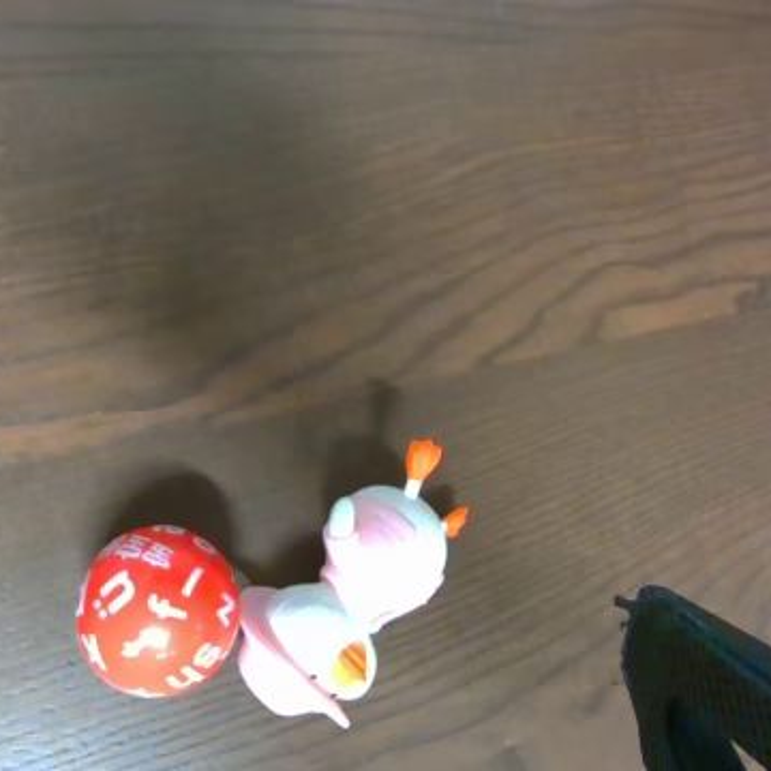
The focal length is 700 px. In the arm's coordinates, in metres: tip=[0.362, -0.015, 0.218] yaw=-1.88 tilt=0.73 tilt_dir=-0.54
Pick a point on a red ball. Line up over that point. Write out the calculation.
Red ball: pixel (157, 613)
Where the gripper would land: (193, 601)
Error right in the picture ≈ -0.012 m
Error up in the picture ≈ -0.004 m
Picture right, in the arm's axes = (cos(yaw), sin(yaw)) = (cos(-1.88), sin(-1.88)) = (-0.304, -0.953)
Picture up, in the arm's axes = (-sin(yaw), cos(yaw)) = (0.953, -0.304)
Move = error right × picture right + error up × picture up = -0.012 × (-0.304, -0.953) + (-0.004) × (0.953, -0.304) = (0.000, 0.013) m
New position = tip + move = (0.362, -0.015) + (0.000, 0.013) = (0.362, -0.002) m
Distance to move = √(0.000² + 0.013²) = 0.013 m
Lined up to begin with (within 0.02 m)? 0.013 < 0.02, so yes
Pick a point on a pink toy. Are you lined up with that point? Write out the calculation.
Pink toy: pixel (309, 622)
Where the gripper would land: (193, 601)
Error right in the picture ≈ 0.048 m
Error up in the picture ≈ -0.008 m
Picture right, in the arm's axes = (cos(yaw), sin(yaw)) = (cos(-1.88), sin(-1.88)) = (-0.304, -0.953)
Picture up, in the arm's axes = (-sin(yaw), cos(yaw)) = (0.953, -0.304)
Move = error right × picture right + error up × picture up = 0.048 × (-0.304, -0.953) + (-0.008) × (0.953, -0.304) = (-0.022, -0.043) m
New position = tip + move = (0.362, -0.015) + (-0.022, -0.043) = (0.340, -0.058) m
Distance to move = √((-0.022)² + (-0.043)²) = 0.048 m
Lined up (within 0.02 m)? 0.048 ≥ 0.02, so no
